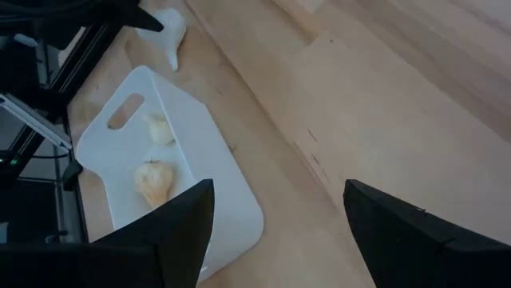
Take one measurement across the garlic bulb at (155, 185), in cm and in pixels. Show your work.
Real span ~ 3.7 cm
Endpoints: (135, 185), (171, 185)
Span in the image = 171 - 135 = 36 px
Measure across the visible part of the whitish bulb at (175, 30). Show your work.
Real span ~ 4.8 cm
Endpoints: (160, 46), (185, 21)
Span in the image = sqrt((185 - 160)**2 + (46 - 21)**2) = 35 px
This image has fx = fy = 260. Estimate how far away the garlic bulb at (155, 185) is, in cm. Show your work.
Distance = focal length * real span / span in the image = 260 * 3.7 / 36 = 26.7 cm
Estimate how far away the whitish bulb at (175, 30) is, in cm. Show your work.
Distance = focal length * real span / span in the image = 260 * 4.8 / 35 = 35.7 cm
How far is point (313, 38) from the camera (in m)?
0.25
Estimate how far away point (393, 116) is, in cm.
19.5
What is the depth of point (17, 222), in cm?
178.8
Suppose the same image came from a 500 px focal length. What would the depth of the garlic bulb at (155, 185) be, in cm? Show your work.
Distance = focal length * real span / span in the image = 500 * 3.7 / 36 = 51.4 cm
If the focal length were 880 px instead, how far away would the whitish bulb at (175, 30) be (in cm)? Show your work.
Distance = focal length * real span / span in the image = 880 * 4.8 / 35 = 120.7 cm
